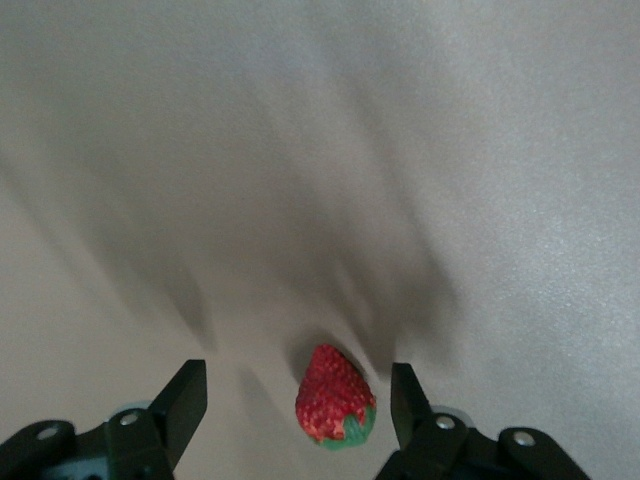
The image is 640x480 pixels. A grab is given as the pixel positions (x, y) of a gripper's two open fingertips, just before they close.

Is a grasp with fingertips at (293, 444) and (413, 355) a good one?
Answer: Yes

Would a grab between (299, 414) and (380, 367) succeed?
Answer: Yes

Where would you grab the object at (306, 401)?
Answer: [[271, 360], [406, 433]]

